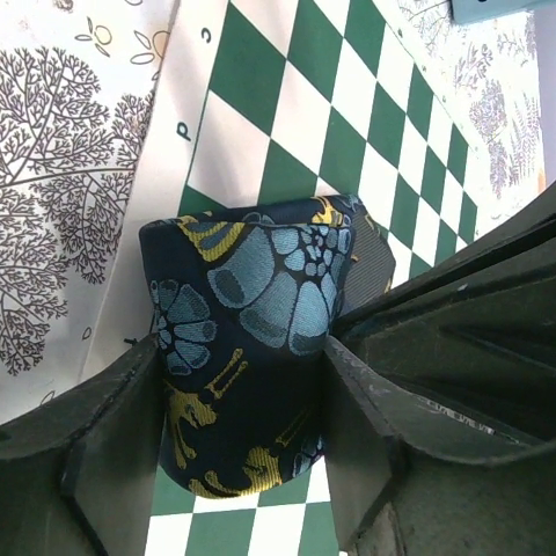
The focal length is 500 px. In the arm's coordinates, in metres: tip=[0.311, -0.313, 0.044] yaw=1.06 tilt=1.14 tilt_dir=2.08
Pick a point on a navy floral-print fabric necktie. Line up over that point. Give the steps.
Navy floral-print fabric necktie: at (243, 265)
Going straight down, the gripper lands at: (171, 338)
Offset right in the picture: about -0.025 m (as if seen from straight overhead; perspective puts the point's pixel right of the landing spot)
Offset up in the picture: about 0.023 m
Picture right, in the arm's axes = (cos(yaw), sin(yaw)) = (cos(1.06), sin(1.06)) = (0.489, 0.872)
Picture up, in the arm's axes = (-sin(yaw), cos(yaw)) = (-0.872, 0.489)
Move = offset right * picture right + offset up * picture up = -0.025 * (0.489, 0.872) + 0.023 * (-0.872, 0.489) = (-0.032, -0.011) m
Goal = tip + move = (0.311, -0.313) + (-0.032, -0.011) = (0.279, -0.324) m
Length of the move = sqrt((-0.032)^2 + (-0.011)^2) = 0.034 m
Lined up before the move (within 0.02 m)? 0.034 >= 0.02, so no
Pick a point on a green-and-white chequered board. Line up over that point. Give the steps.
Green-and-white chequered board: at (301, 112)
Going straight down, the gripper lands at: (171, 338)
Offset right in the picture: about 0.072 m
Offset up in the picture: about 0.095 m
Picture right, in the arm's axes = (cos(yaw), sin(yaw)) = (cos(1.06), sin(1.06)) = (0.489, 0.872)
Picture up, in the arm's axes = (-sin(yaw), cos(yaw)) = (-0.872, 0.489)
Move = offset right * picture right + offset up * picture up = 0.072 * (0.489, 0.872) + 0.095 * (-0.872, 0.489) = (-0.048, 0.109) m
Goal = tip + move = (0.311, -0.313) + (-0.048, 0.109) = (0.263, -0.204) m
Length of the move = sqrt((-0.048)^2 + 0.109^2) = 0.119 m
Lined up before the move (within 0.02 m)? 0.119 >= 0.02, so no
